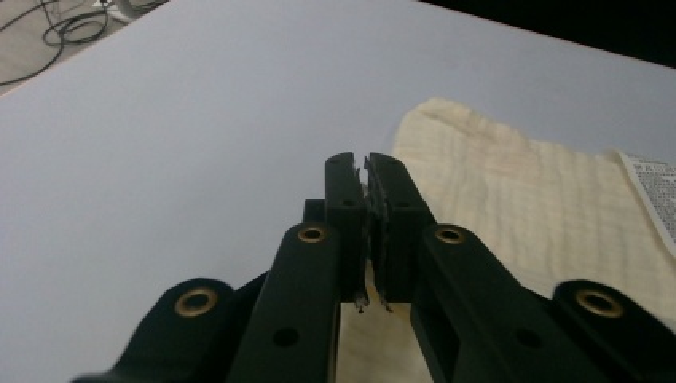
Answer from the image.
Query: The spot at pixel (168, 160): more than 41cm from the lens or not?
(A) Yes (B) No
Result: (B)
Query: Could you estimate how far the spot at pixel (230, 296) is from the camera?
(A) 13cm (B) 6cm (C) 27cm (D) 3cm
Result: (B)
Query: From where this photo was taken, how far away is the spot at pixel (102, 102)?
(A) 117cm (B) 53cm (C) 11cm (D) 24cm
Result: (D)
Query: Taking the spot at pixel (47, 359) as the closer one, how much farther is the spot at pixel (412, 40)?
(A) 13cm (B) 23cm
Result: (A)
